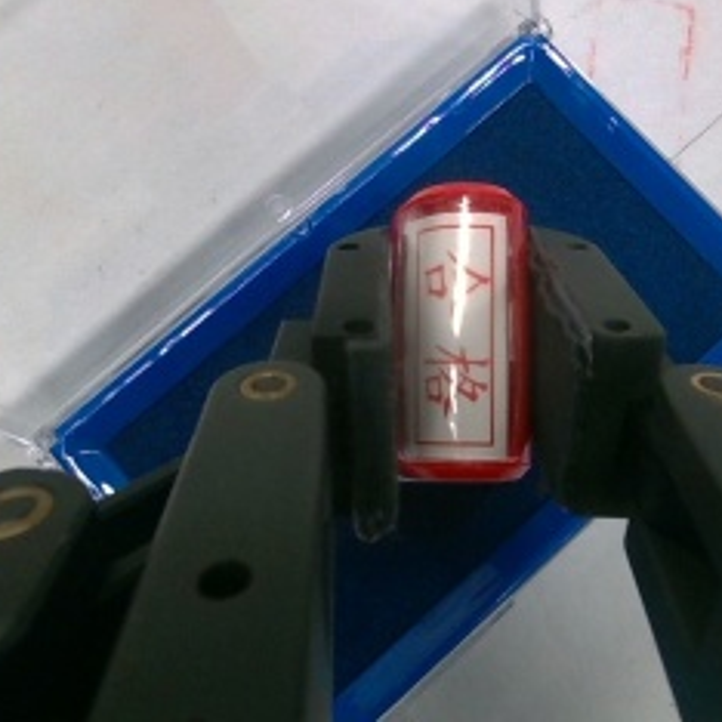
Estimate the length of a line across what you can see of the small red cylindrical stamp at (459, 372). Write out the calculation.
Actual size ≈ 4.8 cm
Opposite edges: (459, 183), (459, 479)
Size in the image = 479 − 183 = 296 px
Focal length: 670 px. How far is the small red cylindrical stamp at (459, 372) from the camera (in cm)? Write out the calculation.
Depth = focal length × actual size / size in the image = 670 × 4.8 / 296 = 10.9 cm
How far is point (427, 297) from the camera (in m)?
0.106
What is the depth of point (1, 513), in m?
0.062
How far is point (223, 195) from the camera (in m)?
0.154
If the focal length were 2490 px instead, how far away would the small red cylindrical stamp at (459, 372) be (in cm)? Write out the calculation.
Depth = focal length × actual size / size in the image = 2490 × 4.8 / 296 = 40.4 cm
